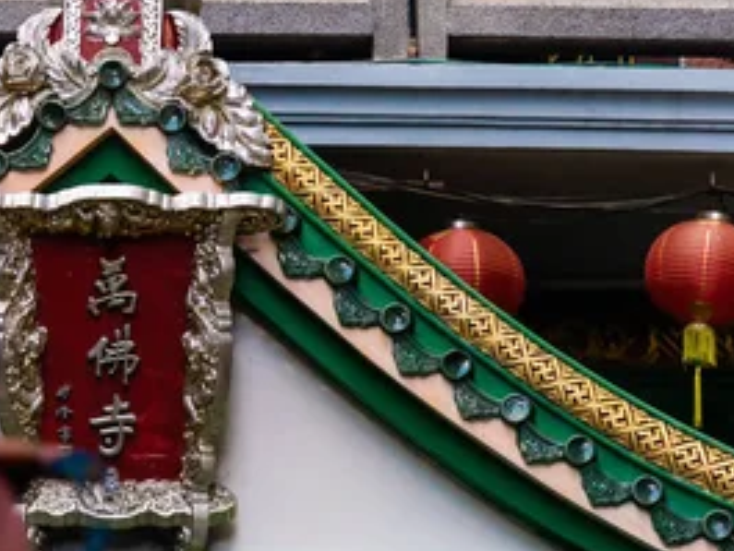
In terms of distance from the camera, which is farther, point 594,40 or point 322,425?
point 594,40

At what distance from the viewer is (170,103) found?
453 inches

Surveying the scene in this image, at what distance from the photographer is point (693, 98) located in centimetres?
1463

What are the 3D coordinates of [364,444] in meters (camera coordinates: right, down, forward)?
(-0.01, 0.53, 11.72)

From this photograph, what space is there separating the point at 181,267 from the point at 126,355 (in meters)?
0.33

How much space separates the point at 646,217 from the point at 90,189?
4.07 metres

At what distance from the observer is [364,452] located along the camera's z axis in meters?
11.7

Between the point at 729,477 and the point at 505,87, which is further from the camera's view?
the point at 505,87

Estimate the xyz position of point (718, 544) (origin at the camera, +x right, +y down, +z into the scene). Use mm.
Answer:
(1072, 819, 11468)

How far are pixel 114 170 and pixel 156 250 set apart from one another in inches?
11.2

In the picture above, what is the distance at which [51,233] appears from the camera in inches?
458

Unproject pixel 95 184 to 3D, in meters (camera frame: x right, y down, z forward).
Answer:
(-0.84, -0.28, 11.61)

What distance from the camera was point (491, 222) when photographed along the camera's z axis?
1521 centimetres

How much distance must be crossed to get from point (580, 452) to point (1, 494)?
577cm

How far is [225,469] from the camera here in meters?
11.7

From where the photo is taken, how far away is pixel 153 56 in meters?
11.6

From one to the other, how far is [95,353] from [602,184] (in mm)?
3859

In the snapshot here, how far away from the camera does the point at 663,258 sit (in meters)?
14.1

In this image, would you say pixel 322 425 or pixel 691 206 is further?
pixel 691 206

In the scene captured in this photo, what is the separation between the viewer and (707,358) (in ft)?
46.3

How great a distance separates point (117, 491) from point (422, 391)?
0.99m
